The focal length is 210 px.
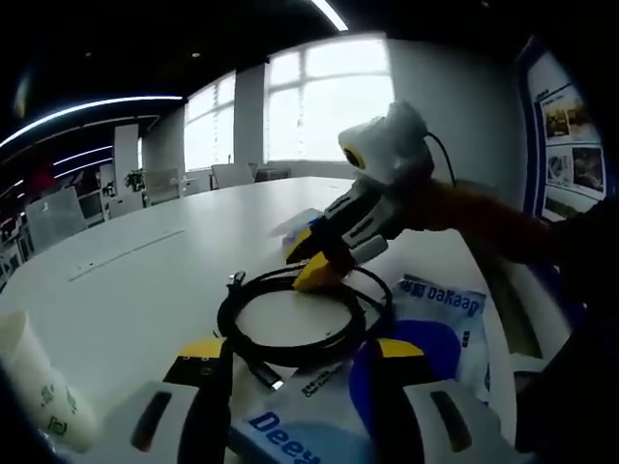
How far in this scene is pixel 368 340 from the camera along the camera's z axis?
0.13 metres

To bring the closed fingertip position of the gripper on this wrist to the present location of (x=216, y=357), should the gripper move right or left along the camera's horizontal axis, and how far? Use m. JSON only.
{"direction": "left", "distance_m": 0.041}

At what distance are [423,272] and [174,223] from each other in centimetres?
56.2

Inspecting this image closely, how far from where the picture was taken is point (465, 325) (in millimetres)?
133

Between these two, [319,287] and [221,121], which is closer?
[319,287]

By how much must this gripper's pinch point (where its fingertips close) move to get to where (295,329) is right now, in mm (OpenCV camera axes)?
(-7, 20, 38)

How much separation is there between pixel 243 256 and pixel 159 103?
5.77 meters

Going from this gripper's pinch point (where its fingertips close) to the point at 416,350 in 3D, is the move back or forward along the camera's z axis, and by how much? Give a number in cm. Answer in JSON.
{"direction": "back", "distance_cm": 4.0}

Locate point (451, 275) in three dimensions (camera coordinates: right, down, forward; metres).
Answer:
(0.204, 0.043, 0.235)

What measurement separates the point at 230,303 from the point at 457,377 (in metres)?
0.20

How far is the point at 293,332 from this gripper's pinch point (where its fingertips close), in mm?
41

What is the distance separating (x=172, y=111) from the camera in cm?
348.8

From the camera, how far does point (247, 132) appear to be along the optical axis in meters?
2.67

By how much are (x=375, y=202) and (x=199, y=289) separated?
0.22 m

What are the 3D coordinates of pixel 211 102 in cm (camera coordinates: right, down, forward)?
(-181.9, -271.7, 288.9)

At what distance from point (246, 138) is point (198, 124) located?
1.62 m

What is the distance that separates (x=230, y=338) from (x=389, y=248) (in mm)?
278

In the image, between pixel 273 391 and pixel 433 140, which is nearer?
pixel 273 391

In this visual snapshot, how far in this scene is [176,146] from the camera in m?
3.72

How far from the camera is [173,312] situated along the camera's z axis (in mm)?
169

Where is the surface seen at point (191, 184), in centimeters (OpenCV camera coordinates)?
(-186.7, -98.8, 282.4)

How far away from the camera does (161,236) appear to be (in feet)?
1.22

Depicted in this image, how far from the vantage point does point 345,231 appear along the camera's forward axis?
221 mm

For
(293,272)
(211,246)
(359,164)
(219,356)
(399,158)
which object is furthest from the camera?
(211,246)

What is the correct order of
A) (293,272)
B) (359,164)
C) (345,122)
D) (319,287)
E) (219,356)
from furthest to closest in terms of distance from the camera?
1. (345,122)
2. (293,272)
3. (319,287)
4. (359,164)
5. (219,356)

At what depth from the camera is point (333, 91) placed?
194.0 centimetres
